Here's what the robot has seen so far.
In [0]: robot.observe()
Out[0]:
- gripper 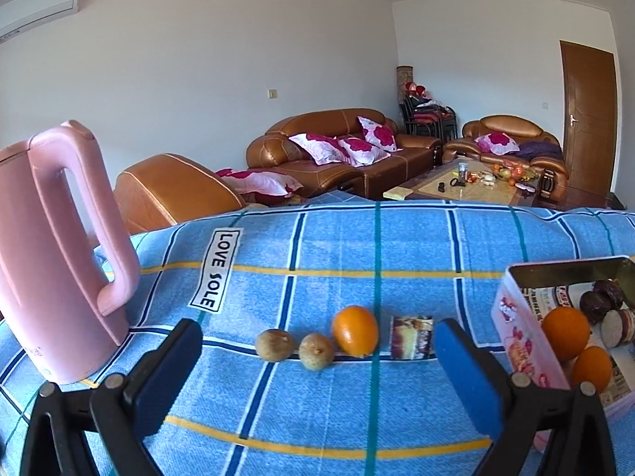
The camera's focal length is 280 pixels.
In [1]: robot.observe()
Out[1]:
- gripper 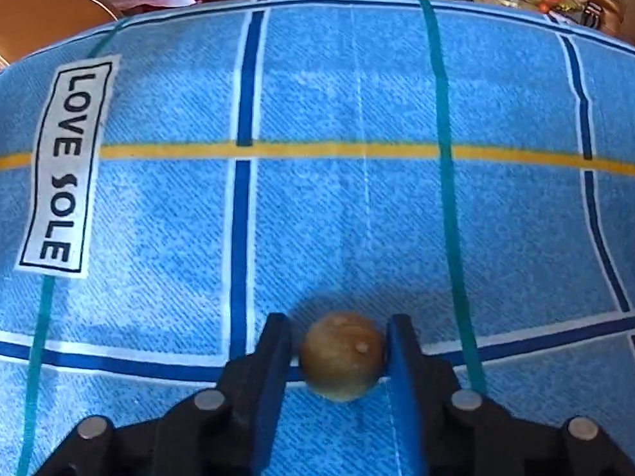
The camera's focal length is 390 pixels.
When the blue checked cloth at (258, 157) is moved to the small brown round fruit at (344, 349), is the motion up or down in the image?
down
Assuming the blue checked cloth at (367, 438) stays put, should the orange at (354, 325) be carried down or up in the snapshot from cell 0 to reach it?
down
